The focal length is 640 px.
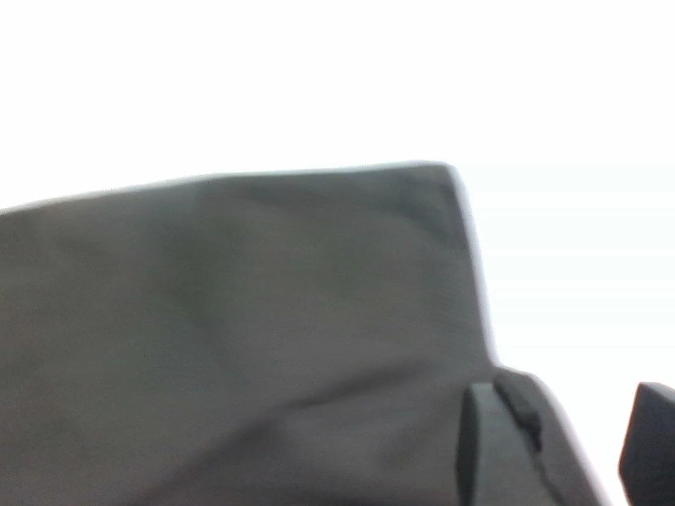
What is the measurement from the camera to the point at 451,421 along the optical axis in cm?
22.9

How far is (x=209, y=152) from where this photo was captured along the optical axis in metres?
0.273

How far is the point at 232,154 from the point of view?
0.896 feet

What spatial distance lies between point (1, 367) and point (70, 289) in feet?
0.117

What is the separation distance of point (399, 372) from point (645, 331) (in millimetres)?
104

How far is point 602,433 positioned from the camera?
25.0 centimetres

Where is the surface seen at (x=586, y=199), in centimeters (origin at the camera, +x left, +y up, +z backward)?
(-10.3, 2.2, -26.7)

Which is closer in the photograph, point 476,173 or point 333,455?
point 333,455

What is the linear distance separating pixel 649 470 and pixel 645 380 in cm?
17.0

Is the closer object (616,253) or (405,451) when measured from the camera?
(405,451)

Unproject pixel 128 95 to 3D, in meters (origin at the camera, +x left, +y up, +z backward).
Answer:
(0.091, 0.069, -0.279)

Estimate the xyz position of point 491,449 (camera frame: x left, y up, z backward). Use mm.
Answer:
(-22, -28, -90)

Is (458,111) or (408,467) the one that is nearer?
(408,467)

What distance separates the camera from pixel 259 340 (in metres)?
0.235

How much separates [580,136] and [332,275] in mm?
122

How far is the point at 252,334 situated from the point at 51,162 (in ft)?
0.394

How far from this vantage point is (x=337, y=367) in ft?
0.762

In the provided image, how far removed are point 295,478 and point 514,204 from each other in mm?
141

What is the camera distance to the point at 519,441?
91 millimetres

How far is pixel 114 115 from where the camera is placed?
0.278 meters

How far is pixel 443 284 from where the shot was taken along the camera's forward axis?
0.821 ft
